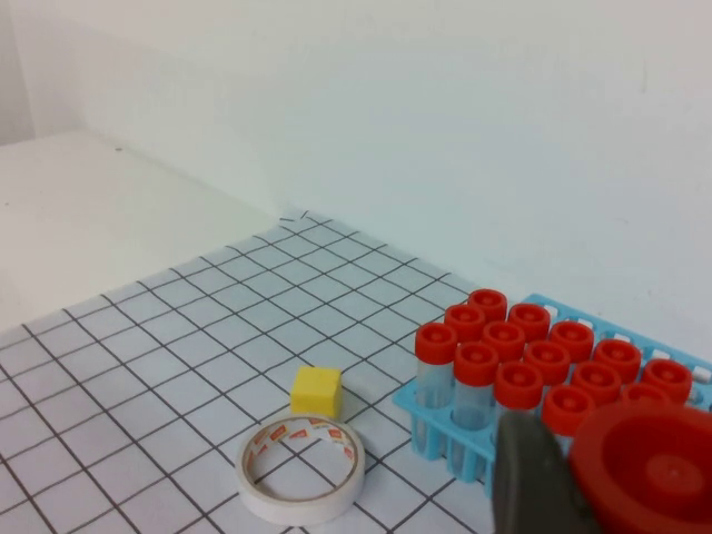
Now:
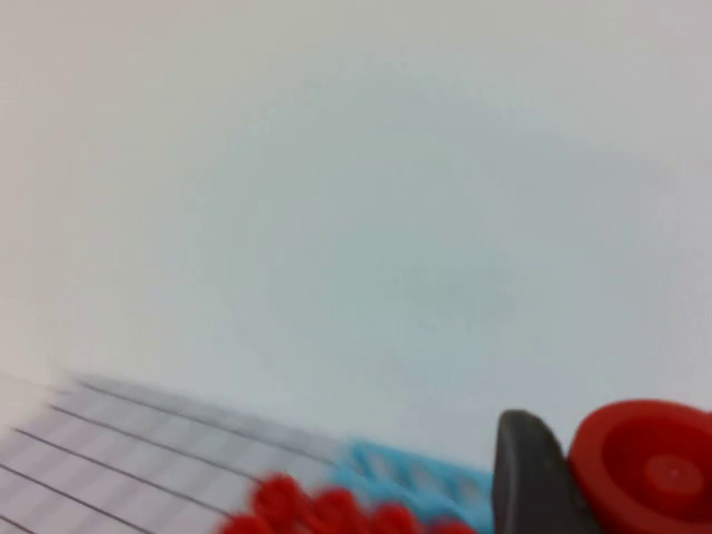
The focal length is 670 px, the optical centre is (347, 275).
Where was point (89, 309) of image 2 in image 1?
[327, 154]
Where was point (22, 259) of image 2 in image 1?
[282, 104]
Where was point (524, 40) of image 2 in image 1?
out of view
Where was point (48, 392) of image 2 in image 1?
[275, 214]
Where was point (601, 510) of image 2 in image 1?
on the gripper
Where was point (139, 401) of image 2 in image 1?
[347, 234]
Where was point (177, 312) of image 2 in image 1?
[401, 167]
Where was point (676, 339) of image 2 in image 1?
out of view
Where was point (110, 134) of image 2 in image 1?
out of view
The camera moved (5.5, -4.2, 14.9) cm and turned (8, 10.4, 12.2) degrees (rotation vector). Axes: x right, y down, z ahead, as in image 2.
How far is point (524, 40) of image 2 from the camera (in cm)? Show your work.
Same point in image 1: out of view, so can't triangulate
Depth by eye ≈ 34.6 cm
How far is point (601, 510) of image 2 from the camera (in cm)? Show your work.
Same point in image 1: it moves with the camera, so can't triangulate
Depth by eye ≈ 9.8 cm
